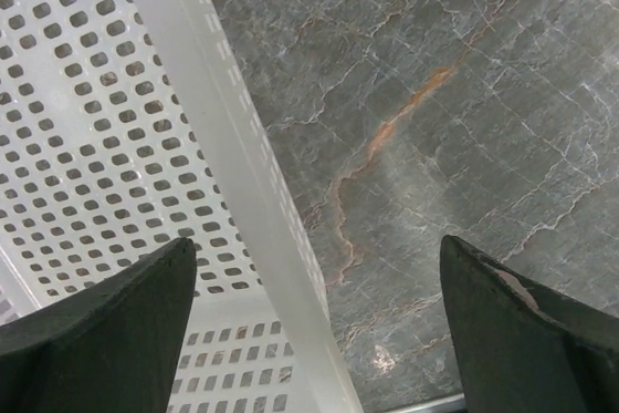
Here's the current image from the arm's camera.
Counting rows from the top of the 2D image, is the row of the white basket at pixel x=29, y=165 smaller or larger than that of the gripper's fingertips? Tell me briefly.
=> The row number is smaller for the white basket at pixel x=29, y=165.
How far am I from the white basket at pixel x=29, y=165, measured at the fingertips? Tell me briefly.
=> About 7.5 inches straight-line.
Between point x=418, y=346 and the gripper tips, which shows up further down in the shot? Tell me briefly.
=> Point x=418, y=346 is further down in the shot.
